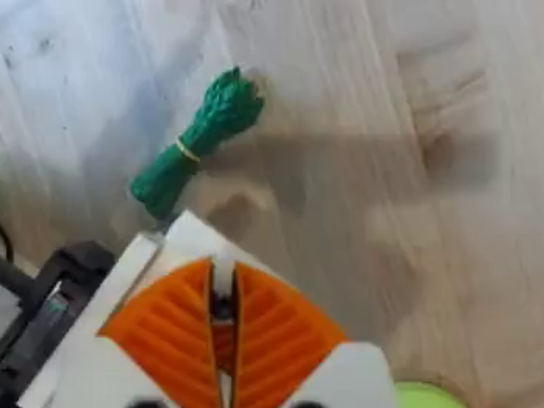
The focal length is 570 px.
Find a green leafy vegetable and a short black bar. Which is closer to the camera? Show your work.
Green leafy vegetable: at (194, 132), depth ≈ 34.0 cm
Short black bar: at (5, 393), depth ≈ 19.5 cm
Comparison: 19.5 < 34.0
Closer to the camera: short black bar
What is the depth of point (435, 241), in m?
0.356
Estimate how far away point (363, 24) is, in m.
0.338
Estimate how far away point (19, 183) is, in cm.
38.2
